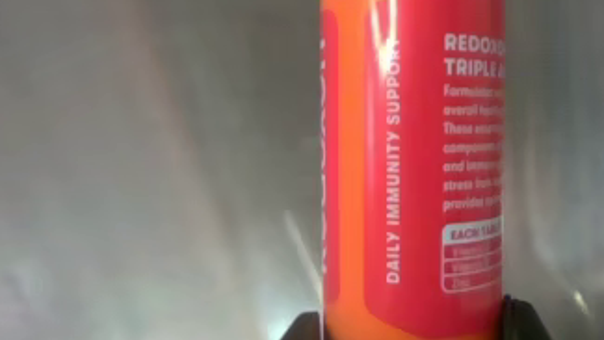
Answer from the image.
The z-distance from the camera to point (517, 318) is 7.5 cm.
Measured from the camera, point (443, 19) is 7.1 cm away.
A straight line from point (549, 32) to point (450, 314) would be 9.9 cm long.
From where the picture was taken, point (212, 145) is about 16.2 cm away.
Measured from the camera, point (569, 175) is 15.9 cm away.
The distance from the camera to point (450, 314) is 7.4 cm.
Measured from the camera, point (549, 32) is 14.5 cm away.
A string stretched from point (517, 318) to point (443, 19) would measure 3.9 cm.
